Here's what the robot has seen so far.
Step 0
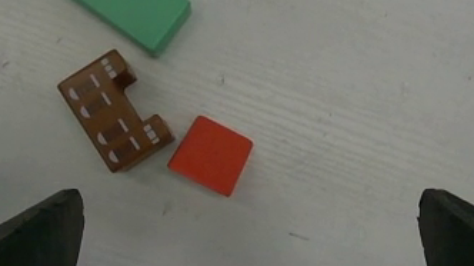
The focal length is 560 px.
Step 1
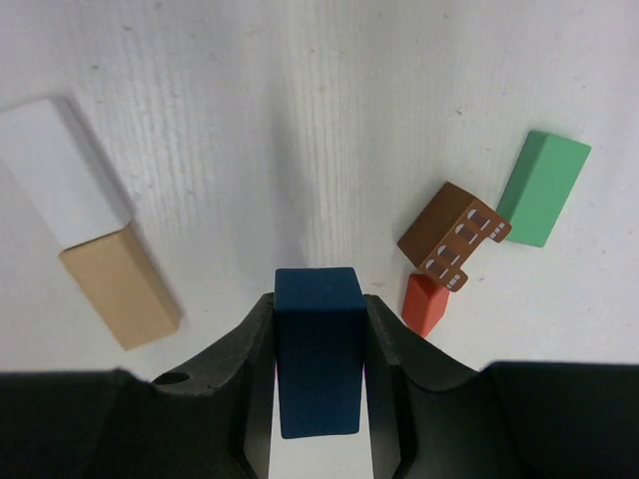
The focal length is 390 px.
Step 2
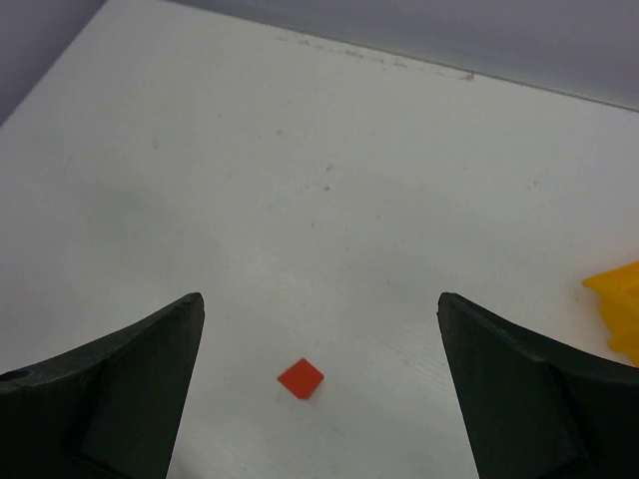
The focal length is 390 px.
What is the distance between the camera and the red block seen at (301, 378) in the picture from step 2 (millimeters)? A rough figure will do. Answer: 373 mm
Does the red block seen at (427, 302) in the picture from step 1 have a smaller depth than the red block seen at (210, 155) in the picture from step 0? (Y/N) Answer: Y
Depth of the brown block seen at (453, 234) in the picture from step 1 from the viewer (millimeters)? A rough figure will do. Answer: 186 mm
